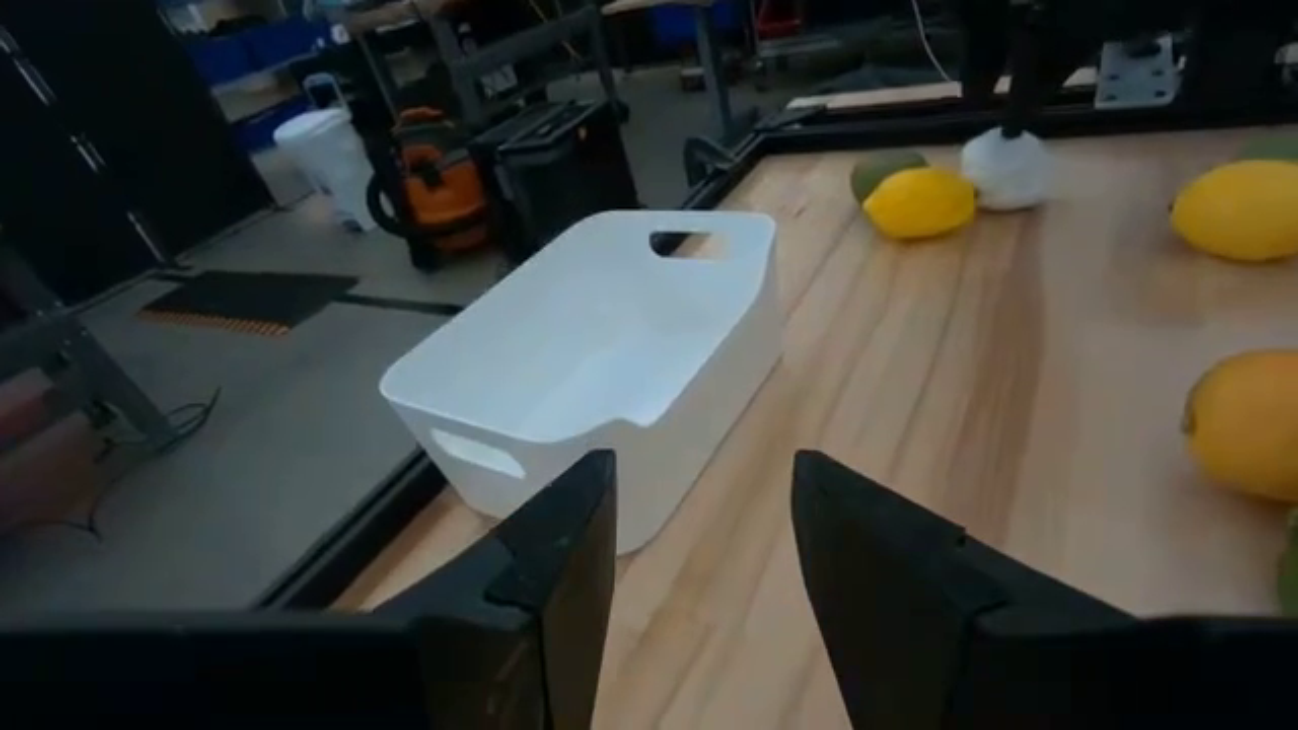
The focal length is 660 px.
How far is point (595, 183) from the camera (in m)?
2.38
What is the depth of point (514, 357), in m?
0.38
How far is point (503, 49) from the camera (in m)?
3.31
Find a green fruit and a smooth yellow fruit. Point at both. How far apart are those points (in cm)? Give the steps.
Green fruit: pixel (885, 163), depth: about 48.0 cm
Smooth yellow fruit: pixel (1238, 205), depth: about 33.6 cm
Offset across the image: about 14.8 cm
Depth offset = 48.0 - 33.6 = 14.4 cm
Straight-line distance = sqrt(offset across the image^2 + depth offset^2) = sqrt(14.8^2 + 14.4^2) = 20.6 cm
